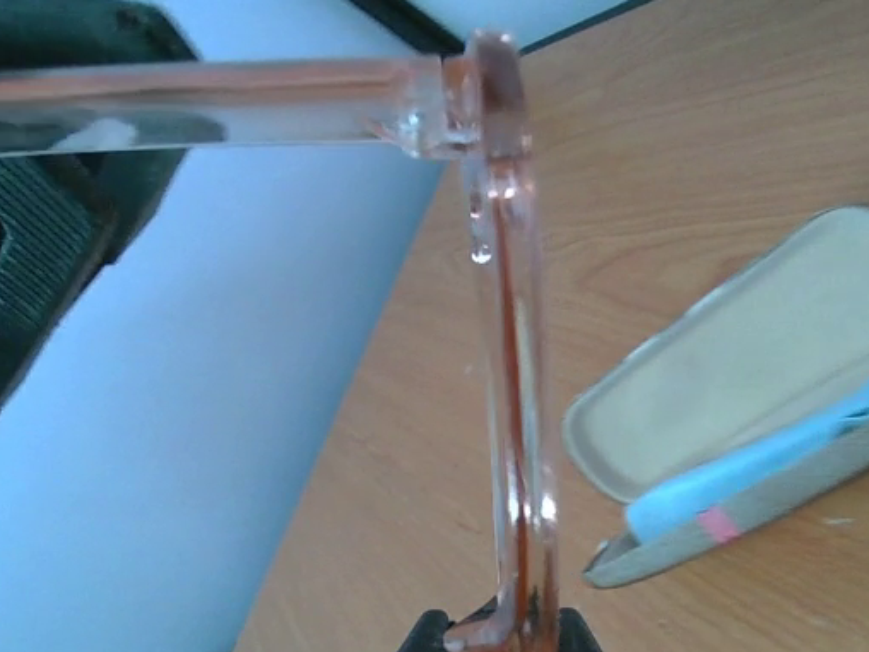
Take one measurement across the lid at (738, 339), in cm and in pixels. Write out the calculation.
Physical size ≈ 5.8 cm
Edge pixels: (708, 295), (795, 420)
Apparent size = √((795 - 708)² + (420 - 295)²) = 152 px
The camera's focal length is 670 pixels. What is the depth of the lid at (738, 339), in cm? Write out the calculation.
Distance from the camera = focal length × physical size / apparent size = 670 × 5.8 / 152 = 25.6 cm
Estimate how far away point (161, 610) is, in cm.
73.3
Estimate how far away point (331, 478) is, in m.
0.646
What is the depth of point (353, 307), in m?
0.747
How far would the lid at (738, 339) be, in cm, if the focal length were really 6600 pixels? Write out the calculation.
Distance from the camera = focal length × physical size / apparent size = 6600 × 5.8 / 152 = 251.8 cm
